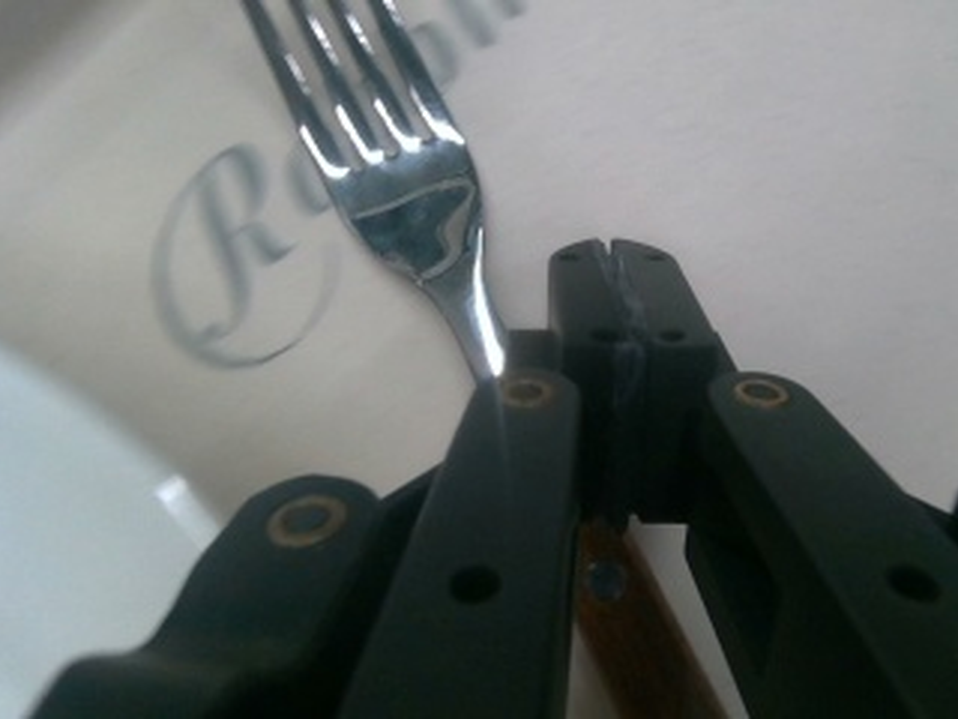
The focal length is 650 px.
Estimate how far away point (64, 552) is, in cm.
8.7
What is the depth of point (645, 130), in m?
0.114
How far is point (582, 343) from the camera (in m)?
0.083
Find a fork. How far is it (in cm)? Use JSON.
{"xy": [393, 166], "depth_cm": 11.2}
